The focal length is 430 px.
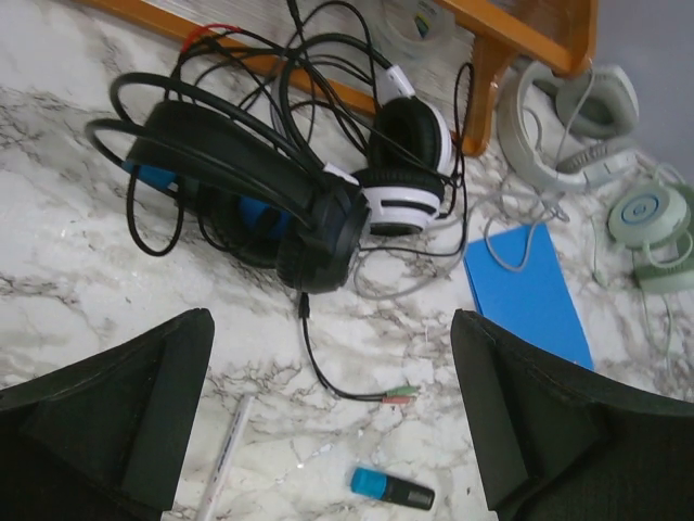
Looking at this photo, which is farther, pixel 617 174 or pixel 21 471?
pixel 617 174

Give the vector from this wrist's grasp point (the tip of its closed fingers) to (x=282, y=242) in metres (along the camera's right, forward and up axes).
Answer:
(-0.045, 0.174, 0.036)

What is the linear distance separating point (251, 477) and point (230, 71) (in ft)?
1.32

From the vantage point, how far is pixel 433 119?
0.41 meters

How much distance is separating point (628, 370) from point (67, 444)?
2.554 feet

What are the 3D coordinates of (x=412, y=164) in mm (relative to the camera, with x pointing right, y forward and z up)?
(59, 406, 97)

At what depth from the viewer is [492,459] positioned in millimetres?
107

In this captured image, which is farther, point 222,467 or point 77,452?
point 222,467

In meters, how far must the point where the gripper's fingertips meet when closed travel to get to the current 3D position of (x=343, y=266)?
0.18

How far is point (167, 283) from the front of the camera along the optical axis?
0.39 meters

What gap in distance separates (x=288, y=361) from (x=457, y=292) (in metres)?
0.23

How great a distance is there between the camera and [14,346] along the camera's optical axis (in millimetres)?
336

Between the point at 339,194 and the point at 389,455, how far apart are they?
12.58 inches

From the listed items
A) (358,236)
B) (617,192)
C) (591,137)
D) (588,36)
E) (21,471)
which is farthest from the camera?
(617,192)

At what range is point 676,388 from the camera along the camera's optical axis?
28.18 inches

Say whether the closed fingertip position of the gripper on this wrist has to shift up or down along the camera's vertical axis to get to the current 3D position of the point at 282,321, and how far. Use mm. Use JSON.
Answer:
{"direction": "down", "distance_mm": 38}

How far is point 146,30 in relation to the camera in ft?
1.30

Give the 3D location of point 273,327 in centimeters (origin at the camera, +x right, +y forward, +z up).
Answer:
(-7.7, 42.8, -6.2)

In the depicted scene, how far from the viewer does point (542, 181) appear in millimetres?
566

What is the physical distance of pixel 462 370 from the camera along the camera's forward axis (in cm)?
13.4

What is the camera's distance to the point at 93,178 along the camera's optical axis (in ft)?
1.21

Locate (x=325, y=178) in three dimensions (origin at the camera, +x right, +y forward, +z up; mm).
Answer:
(-17, 287, 59)

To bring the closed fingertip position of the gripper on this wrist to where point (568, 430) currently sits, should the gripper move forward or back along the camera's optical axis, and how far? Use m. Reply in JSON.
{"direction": "back", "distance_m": 0.078}

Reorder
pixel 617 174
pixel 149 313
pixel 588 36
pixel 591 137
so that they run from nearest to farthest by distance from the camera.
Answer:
1. pixel 149 313
2. pixel 588 36
3. pixel 617 174
4. pixel 591 137

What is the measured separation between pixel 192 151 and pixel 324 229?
97mm

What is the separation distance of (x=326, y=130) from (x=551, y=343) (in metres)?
0.41

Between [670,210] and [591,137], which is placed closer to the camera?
[670,210]
